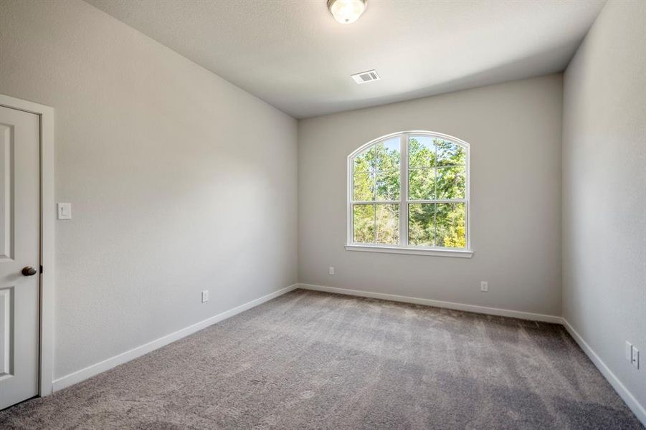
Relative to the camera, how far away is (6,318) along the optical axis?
189 centimetres

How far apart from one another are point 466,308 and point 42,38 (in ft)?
16.1

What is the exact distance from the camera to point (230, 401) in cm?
198

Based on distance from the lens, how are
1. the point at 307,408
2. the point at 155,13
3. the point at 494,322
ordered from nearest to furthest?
the point at 307,408 < the point at 155,13 < the point at 494,322

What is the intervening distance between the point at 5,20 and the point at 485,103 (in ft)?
14.8

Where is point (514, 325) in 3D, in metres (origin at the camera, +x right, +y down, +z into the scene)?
(2.20, 1.27, 3.32)

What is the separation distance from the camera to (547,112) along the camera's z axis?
134 inches

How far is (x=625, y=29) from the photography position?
77.7 inches

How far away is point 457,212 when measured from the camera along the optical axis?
3949 mm

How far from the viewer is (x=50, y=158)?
2049mm

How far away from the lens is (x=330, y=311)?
151 inches

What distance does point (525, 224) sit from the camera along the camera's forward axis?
351 centimetres

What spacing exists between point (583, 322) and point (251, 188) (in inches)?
154

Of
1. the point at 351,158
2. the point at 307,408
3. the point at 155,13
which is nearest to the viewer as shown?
the point at 307,408

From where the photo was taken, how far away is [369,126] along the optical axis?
4484mm

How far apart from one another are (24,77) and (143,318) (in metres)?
2.04

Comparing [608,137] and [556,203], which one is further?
[556,203]

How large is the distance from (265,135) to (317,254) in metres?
2.09

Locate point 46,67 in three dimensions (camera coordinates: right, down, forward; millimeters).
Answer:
(-1955, -1044, 2047)

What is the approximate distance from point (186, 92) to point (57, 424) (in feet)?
9.43

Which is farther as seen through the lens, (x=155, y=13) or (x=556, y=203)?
(x=556, y=203)

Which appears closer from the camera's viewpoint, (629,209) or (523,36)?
(629,209)

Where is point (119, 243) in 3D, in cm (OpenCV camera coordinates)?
(-174, 24, 247)
